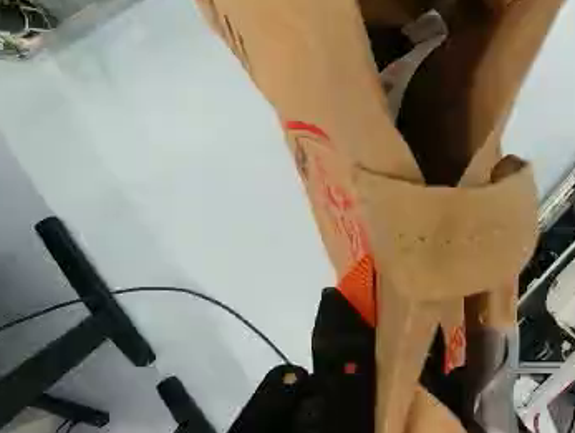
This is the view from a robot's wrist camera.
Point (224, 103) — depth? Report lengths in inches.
Looks like 46.3 inches.
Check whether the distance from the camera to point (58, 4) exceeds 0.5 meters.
yes
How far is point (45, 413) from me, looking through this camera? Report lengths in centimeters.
It's 179.8 centimeters away.
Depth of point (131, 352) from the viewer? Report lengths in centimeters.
About 153.0 centimeters.
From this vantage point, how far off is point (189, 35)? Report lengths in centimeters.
It's about 114.3 centimeters away.
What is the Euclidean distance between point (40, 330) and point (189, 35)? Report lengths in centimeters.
Roughly 122.7 centimeters in a straight line.
